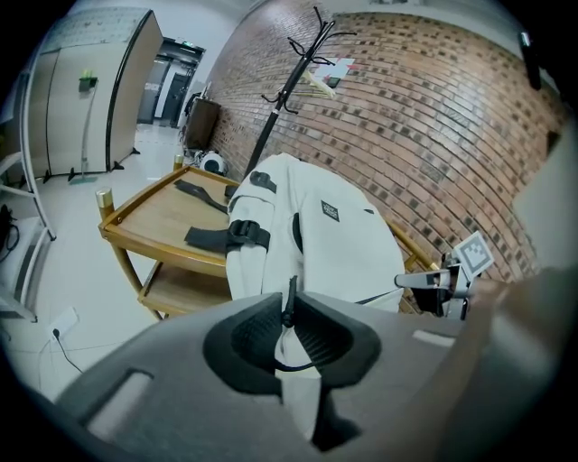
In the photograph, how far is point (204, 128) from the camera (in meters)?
1.892

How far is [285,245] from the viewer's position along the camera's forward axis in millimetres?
180

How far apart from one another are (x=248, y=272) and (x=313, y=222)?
0.371 ft

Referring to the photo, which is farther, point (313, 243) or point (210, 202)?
point (210, 202)

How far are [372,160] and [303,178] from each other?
0.612 metres

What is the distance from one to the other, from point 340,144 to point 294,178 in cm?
68.9

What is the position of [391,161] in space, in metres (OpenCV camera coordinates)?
(0.532, -0.350, 0.562)

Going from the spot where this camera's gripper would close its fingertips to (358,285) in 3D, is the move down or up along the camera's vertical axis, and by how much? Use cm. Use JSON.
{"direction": "down", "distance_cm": 2.8}

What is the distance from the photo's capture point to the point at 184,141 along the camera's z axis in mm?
1834

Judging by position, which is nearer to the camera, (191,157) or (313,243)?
(313,243)

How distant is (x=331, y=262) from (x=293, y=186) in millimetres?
157

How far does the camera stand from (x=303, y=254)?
0.169 metres

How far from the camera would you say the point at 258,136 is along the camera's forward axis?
3.995 ft

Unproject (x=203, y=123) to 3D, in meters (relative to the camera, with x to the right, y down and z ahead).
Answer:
(-1.484, -1.852, 1.794)

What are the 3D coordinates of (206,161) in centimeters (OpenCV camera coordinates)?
(-104.4, -86.2, 147.4)

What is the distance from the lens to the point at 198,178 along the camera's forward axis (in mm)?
309

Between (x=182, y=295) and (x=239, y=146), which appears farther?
(x=239, y=146)

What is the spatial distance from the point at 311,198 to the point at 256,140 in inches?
55.14

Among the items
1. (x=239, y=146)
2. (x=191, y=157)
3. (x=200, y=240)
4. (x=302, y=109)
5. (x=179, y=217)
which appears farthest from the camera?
(x=191, y=157)

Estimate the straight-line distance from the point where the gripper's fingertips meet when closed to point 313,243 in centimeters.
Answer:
8.1

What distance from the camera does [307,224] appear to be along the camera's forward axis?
0.190 metres

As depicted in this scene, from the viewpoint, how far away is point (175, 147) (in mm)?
2090

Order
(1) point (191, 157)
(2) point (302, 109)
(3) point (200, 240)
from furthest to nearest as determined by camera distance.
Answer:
(1) point (191, 157), (2) point (302, 109), (3) point (200, 240)

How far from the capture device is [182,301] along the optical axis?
25.4cm

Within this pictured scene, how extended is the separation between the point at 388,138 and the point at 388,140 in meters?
0.011

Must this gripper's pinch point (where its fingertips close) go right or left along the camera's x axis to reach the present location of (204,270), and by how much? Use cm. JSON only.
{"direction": "left", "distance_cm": 11.1}

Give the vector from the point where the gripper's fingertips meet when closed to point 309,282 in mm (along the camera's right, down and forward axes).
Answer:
(16, 10, 41)
